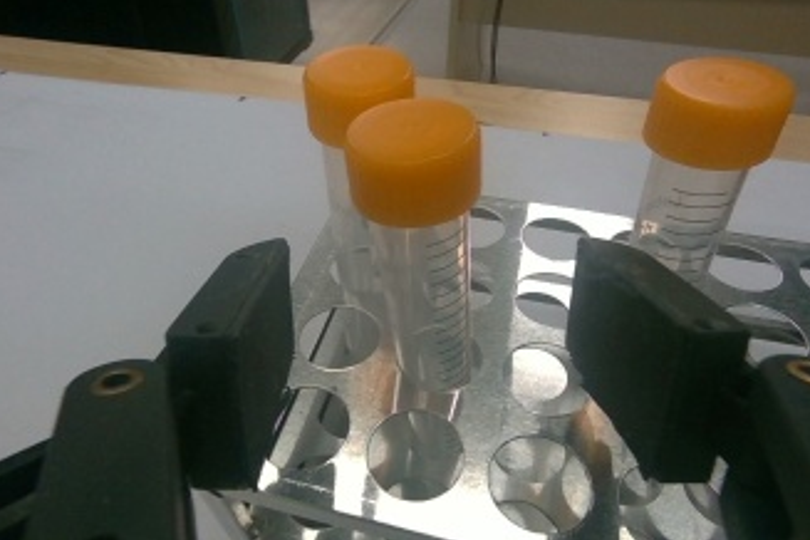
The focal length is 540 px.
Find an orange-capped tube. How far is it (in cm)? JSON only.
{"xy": [414, 139], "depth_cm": 7.7}
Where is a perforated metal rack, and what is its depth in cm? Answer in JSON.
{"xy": [471, 484], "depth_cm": 9.8}
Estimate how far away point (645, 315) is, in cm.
7.6
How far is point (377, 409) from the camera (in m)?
0.110
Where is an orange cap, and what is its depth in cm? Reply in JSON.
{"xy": [719, 107], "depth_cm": 8.4}
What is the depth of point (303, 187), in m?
0.292
